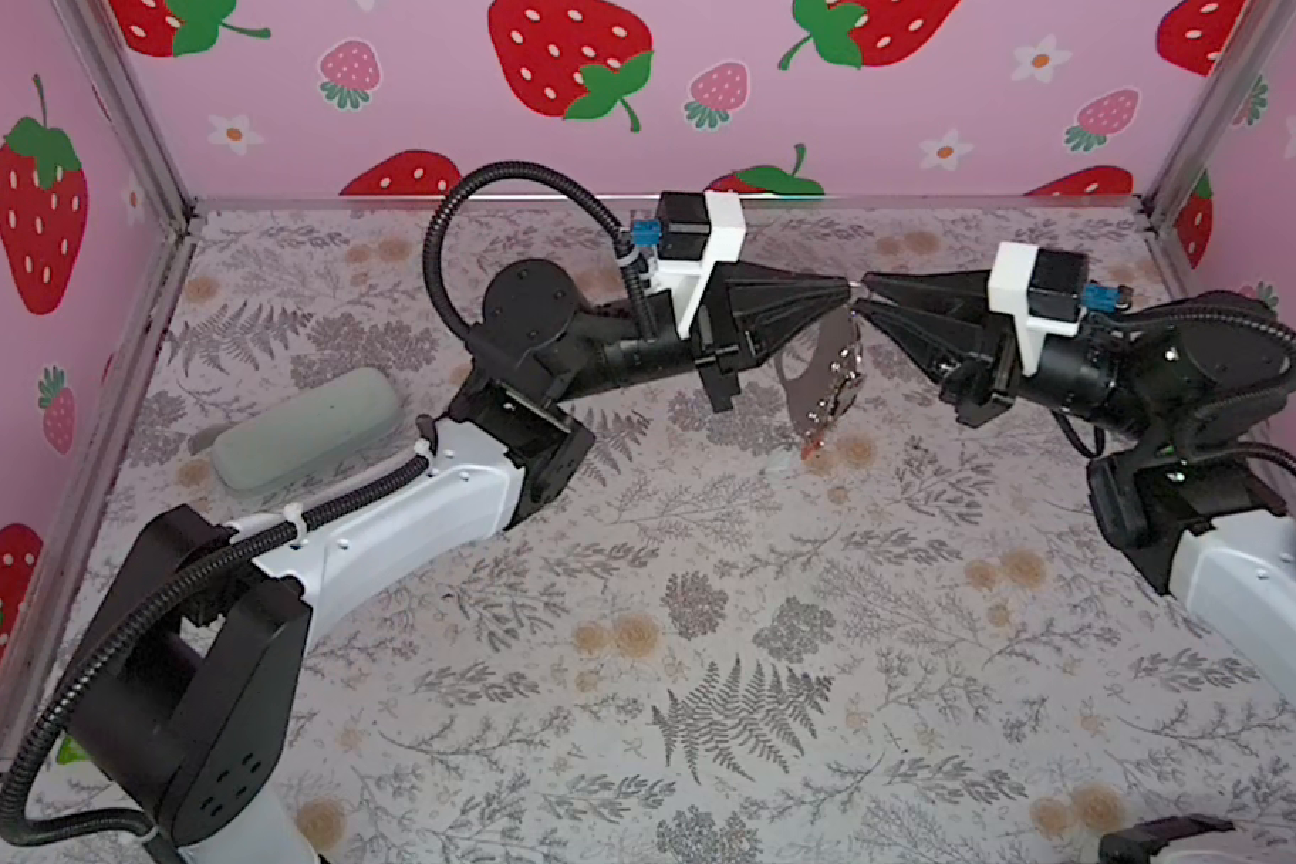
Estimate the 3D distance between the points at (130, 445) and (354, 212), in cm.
36.7
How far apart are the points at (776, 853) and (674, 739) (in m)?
0.114
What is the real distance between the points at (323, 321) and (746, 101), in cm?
53.2
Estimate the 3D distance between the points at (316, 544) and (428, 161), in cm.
79.3
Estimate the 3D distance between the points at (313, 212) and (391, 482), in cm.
74.6
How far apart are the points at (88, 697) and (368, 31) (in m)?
0.781
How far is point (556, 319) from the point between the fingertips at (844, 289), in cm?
19.3
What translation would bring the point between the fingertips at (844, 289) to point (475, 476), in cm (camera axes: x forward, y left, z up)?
-6.1, 22.6, -10.9
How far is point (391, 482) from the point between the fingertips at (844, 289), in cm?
30.3
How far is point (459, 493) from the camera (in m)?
0.585
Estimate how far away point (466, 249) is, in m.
1.204
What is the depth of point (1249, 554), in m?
0.547
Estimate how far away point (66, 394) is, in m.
1.042
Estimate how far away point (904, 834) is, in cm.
80.9
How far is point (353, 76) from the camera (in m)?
1.149
